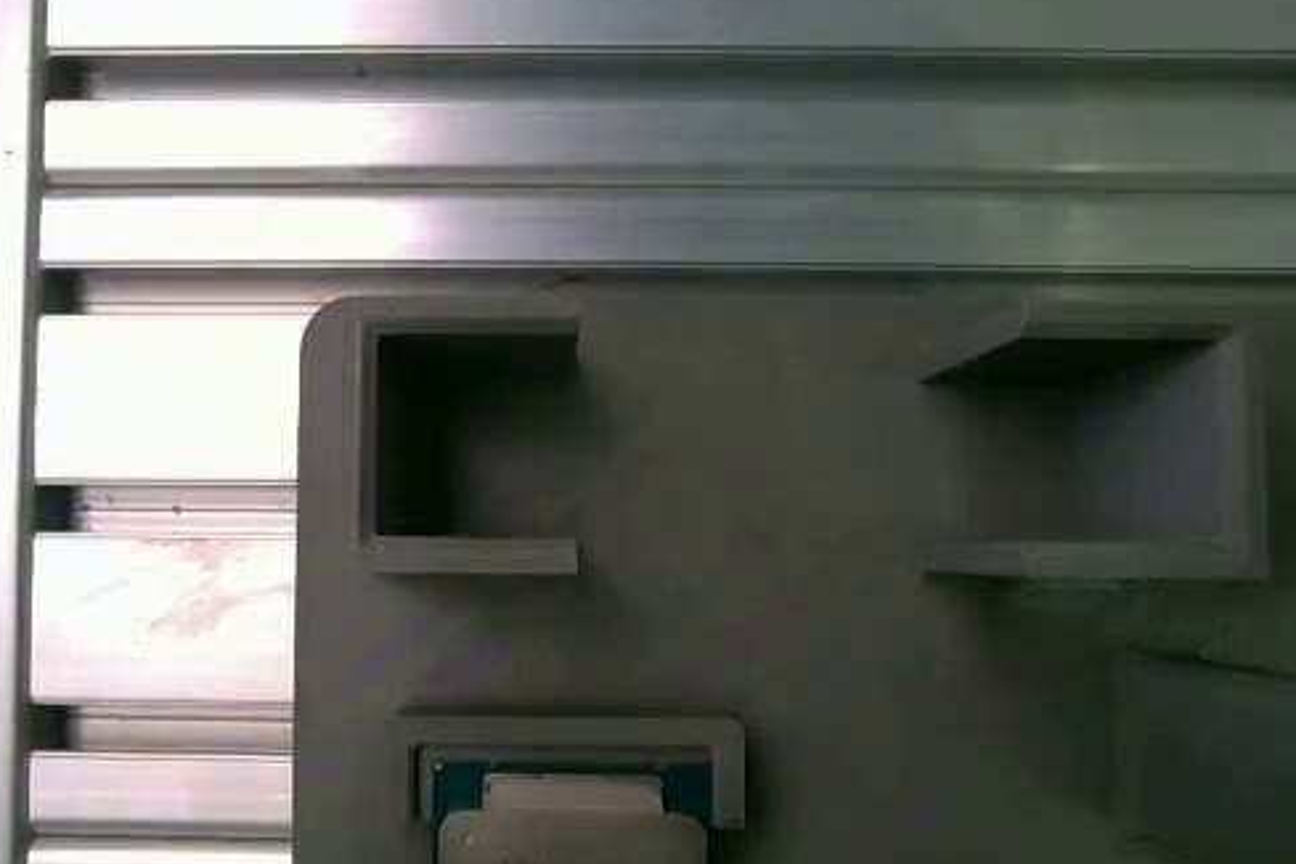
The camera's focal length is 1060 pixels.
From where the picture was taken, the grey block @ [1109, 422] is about 17 cm away.
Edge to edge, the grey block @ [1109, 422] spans 5 cm.
